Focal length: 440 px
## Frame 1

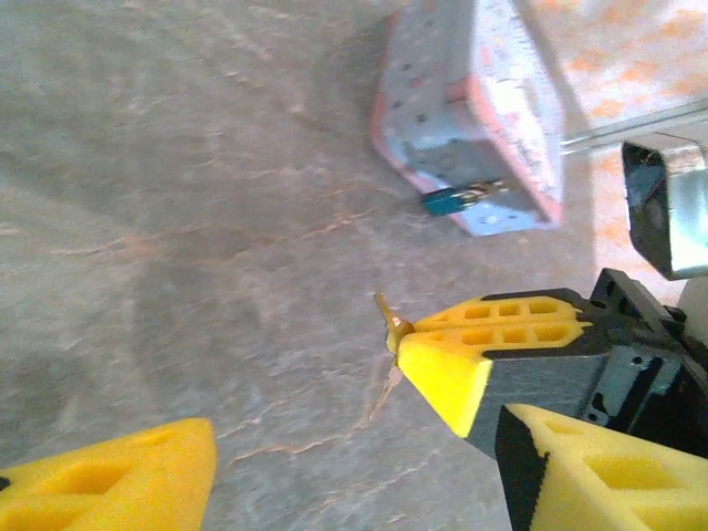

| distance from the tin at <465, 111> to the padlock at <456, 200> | 9.0 cm |
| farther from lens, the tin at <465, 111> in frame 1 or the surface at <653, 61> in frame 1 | The surface at <653, 61> in frame 1 |
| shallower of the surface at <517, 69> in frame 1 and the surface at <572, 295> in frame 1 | The surface at <572, 295> in frame 1 |
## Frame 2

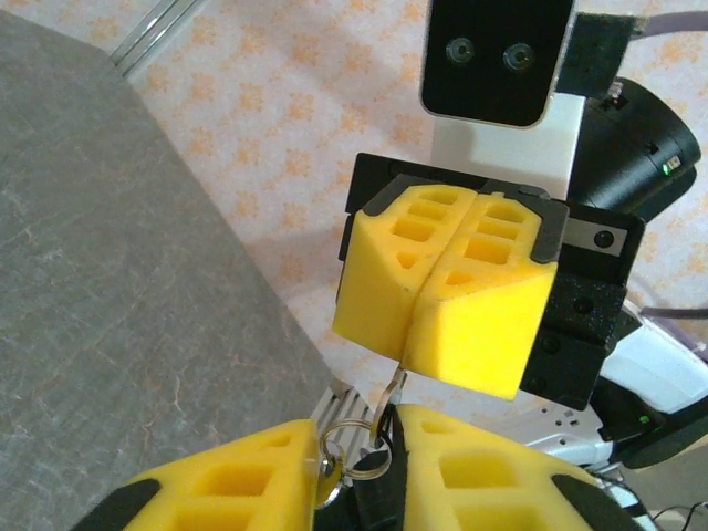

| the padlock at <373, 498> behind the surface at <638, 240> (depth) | 29.1 cm |
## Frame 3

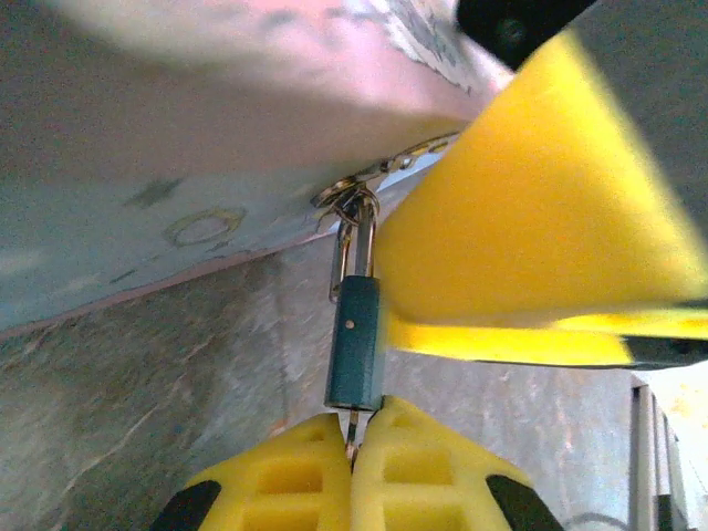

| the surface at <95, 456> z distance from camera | 8.5 cm |
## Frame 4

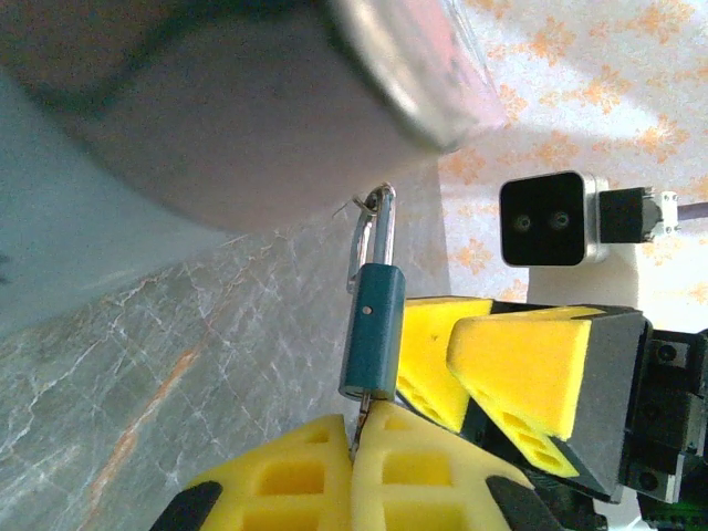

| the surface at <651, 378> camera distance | 15.7 cm |
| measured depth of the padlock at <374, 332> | 8.3 cm |
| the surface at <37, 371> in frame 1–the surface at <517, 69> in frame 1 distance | 32.9 cm |
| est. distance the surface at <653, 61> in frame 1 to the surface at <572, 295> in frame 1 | 74.0 cm |
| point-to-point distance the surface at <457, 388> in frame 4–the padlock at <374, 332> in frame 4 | 10.5 cm |
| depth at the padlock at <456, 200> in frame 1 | 32.7 cm |
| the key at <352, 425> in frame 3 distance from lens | 8.3 cm |
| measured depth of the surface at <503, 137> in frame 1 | 27.6 cm |
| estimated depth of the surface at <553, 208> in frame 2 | 12.5 cm |
